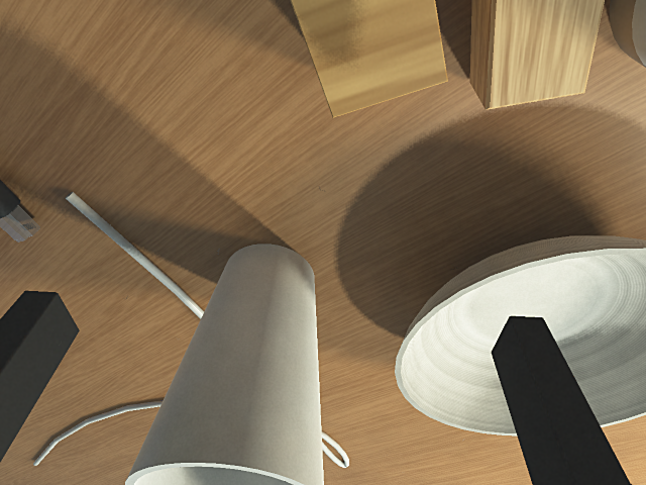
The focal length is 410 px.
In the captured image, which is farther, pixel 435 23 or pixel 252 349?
pixel 252 349

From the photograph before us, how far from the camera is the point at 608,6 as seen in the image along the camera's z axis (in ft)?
0.443

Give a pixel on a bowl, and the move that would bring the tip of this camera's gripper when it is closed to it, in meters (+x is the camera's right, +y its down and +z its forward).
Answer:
[573,310], offset (0.150, 0.018, 0.129)

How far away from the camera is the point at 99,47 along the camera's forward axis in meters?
0.151

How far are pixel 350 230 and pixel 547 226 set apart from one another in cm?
9.4

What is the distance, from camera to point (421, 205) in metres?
0.192

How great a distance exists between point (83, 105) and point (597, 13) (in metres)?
0.181

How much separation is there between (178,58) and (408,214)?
0.118 meters

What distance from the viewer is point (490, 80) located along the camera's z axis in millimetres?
128

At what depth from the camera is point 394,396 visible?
31.3cm

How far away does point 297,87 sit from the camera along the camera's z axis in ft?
0.518

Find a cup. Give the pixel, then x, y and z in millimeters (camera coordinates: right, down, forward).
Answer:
(244,384), at (-28, 51, 147)

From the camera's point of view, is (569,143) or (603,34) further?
(569,143)

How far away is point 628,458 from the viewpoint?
36.7cm

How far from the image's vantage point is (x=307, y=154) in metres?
0.177

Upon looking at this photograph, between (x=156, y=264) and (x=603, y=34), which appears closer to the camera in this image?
(x=603, y=34)

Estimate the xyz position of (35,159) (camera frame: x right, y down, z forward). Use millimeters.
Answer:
(-129, -37, 185)

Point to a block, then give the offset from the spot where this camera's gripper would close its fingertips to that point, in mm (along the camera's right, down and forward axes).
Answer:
[371, 49], offset (23, -74, 12)

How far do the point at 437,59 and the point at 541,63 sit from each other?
0.035 meters

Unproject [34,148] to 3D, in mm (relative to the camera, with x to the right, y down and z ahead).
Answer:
(-127, -42, 181)
